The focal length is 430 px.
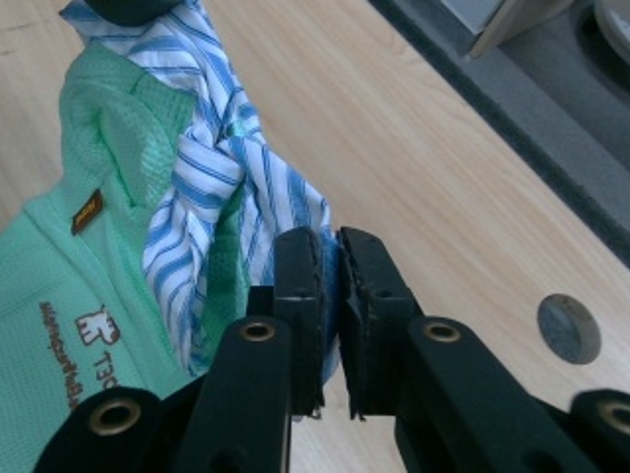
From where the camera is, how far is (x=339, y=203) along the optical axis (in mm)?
298

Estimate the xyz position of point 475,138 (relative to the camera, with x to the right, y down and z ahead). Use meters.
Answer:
(0.130, -0.080, 0.357)

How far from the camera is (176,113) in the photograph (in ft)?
0.379

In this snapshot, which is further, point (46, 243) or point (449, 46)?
point (449, 46)

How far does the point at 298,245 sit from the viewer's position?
89 millimetres

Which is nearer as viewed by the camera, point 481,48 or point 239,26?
point 239,26

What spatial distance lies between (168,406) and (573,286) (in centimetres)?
33.1

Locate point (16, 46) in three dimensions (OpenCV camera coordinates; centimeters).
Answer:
(-21.0, -13.4, 28.6)

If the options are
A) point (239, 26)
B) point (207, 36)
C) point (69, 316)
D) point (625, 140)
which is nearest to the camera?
point (207, 36)

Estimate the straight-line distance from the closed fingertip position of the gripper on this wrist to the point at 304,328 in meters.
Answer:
0.037

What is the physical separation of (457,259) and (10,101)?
0.319 meters

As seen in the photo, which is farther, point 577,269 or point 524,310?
point 577,269

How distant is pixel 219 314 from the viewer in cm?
11.5

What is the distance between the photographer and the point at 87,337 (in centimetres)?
21.7

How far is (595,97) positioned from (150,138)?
5.030 ft

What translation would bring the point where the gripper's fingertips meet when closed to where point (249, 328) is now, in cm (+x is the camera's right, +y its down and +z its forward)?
(-1.3, 0.7, -4.1)

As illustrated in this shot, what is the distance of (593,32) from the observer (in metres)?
1.469

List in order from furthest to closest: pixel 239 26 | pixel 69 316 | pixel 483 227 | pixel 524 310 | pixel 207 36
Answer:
pixel 239 26 → pixel 483 227 → pixel 524 310 → pixel 69 316 → pixel 207 36

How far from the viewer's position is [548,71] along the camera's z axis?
1320mm

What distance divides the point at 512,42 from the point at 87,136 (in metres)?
1.484

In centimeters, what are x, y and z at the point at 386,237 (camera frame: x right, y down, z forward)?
(4.8, 0.1, 29.6)

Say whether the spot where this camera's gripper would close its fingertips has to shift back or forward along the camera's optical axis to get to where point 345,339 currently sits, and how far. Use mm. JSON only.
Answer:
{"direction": "back", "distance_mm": 24}

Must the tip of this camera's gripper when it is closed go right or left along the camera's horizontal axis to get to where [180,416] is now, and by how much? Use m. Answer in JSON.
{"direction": "left", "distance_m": 0.022}

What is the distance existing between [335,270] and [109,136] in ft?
0.325

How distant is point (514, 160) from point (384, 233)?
0.469 feet

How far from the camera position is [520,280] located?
1.013 feet

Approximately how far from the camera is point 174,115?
0.116 meters
